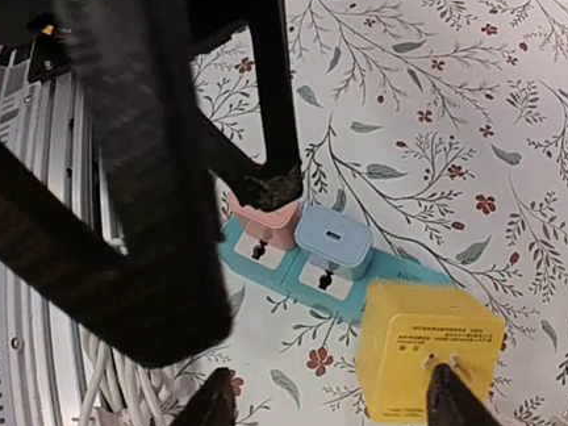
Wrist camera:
Query: If this photo were rotated 90 degrees counterclockwise, would the light blue adapter be above or below the cube located at column 427, row 349?
A: below
B: above
Result: A
Query: If the frame were rotated by two half-turns, where would the light blue adapter sit relative to the cube located at column 427, row 349, left or right?
A: left
B: right
Result: A
Query: Starting a slow upward pan at the bottom of the picture, which would a viewer see before the other: the cube located at column 427, row 349 or the light blue adapter?
A: the light blue adapter
B: the cube
Result: B
